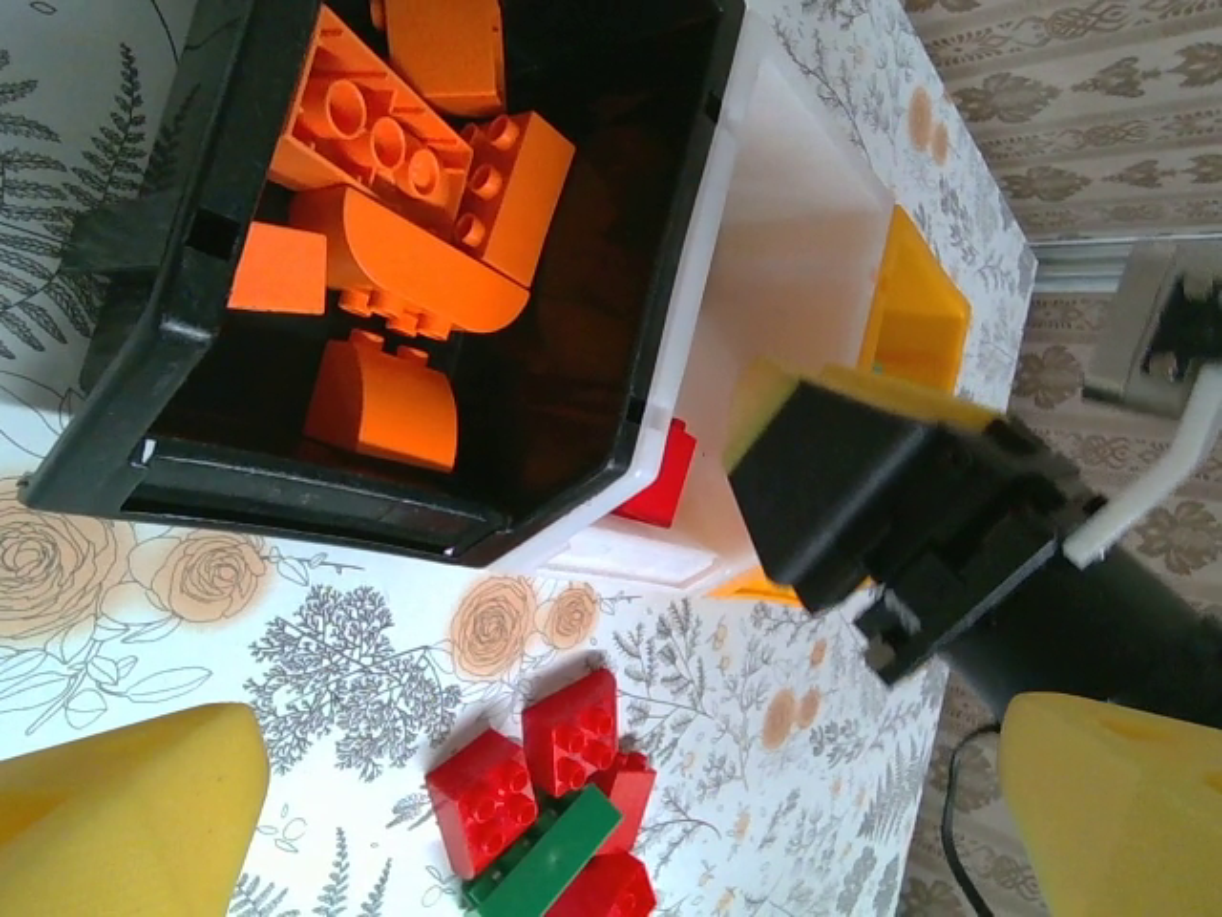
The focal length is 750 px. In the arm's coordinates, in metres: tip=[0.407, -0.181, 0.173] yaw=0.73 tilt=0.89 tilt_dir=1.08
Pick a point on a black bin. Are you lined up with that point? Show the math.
Black bin: at (155, 367)
Spot straight below the gripper: (182, 526)
Offset right in the image ≈ -0.023 m
Offset up in the image ≈ 0.045 m
Image right, in the arm's axes = (cos(yaw), sin(yaw)) = (cos(0.73), sin(0.73)) = (0.745, 0.667)
Image up, in the arm's axes = (-sin(yaw), cos(yaw)) = (-0.667, 0.745)
Move = offset right × image right + offset up × image up = -0.023 × (0.745, 0.667) + 0.045 × (-0.667, 0.745) = (-0.047, 0.018) m
Goal = tip + move = (0.407, -0.181) + (-0.047, 0.018) = (0.360, -0.163) m
Length of the move = √((-0.047)² + 0.018²) = 0.050 m
Lined up (within 0.02 m)? 0.050 ≥ 0.02, so no
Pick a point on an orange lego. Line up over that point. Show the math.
Orange lego: at (524, 157)
Spot straight below the gripper: (182, 526)
Offset right in the image ≈ 0.089 m
Offset up in the image ≈ 0.098 m
Image right, in the arm's axes = (cos(yaw), sin(yaw)) = (cos(0.73), sin(0.73)) = (0.745, 0.667)
Image up, in the arm's axes = (-sin(yaw), cos(yaw)) = (-0.667, 0.745)
Move = offset right × image right + offset up × image up = 0.089 × (0.745, 0.667) + 0.098 × (-0.667, 0.745) = (0.001, 0.132) m
Goal = tip + move = (0.407, -0.181) + (0.001, 0.132) = (0.408, -0.049) m
Length of the move = √(0.001² + 0.132²) = 0.132 m
Lined up to begin with (within 0.02 m)? 0.132 ≥ 0.02, so no
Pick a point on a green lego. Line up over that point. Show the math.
Green lego: at (524, 883)
Spot straight below the gripper: (182, 526)
Offset right in the image ≈ 0.091 m
Offset up in the image ≈ -0.154 m
Image right, in the arm's axes = (cos(yaw), sin(yaw)) = (cos(0.73), sin(0.73)) = (0.745, 0.667)
Image up, in the arm's axes = (-sin(yaw), cos(yaw)) = (-0.667, 0.745)
Move = offset right × image right + offset up × image up = 0.091 × (0.745, 0.667) + (-0.154) × (-0.667, 0.745) = (0.171, -0.054) m
Goal = tip + move = (0.407, -0.181) + (0.171, -0.054) = (0.578, -0.235) m
Length of the move = √(0.171² + (-0.054)²) = 0.179 m
Lined up to begin with (within 0.02 m)? 0.179 ≥ 0.02, so no
